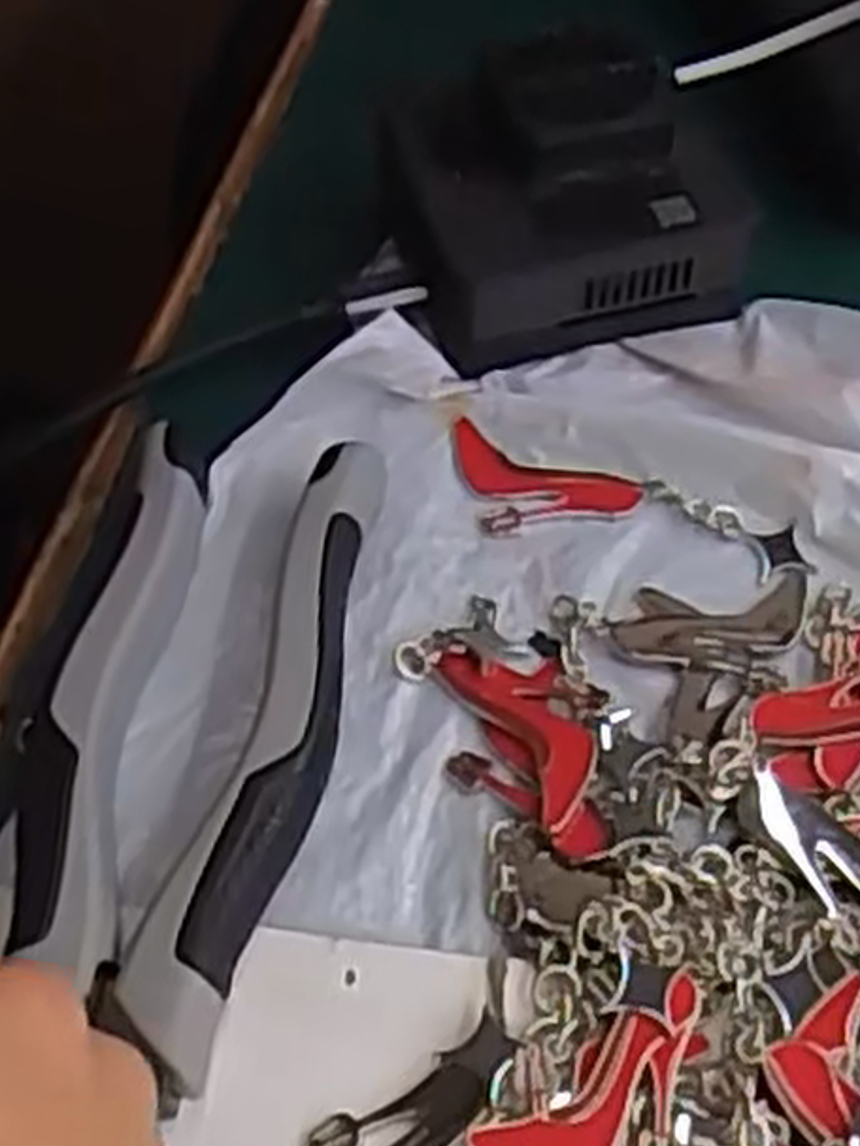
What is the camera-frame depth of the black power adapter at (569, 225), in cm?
35.6
